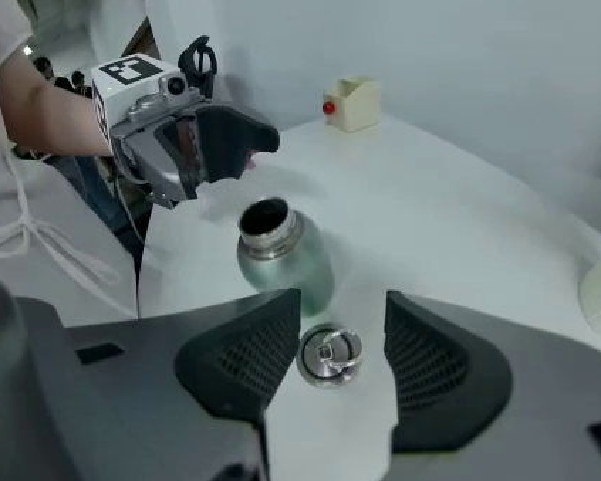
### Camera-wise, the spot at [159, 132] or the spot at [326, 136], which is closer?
the spot at [159, 132]

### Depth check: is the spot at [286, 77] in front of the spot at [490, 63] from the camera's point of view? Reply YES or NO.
NO

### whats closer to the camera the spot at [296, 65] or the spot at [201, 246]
the spot at [201, 246]

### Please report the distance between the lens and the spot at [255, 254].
6.6 inches

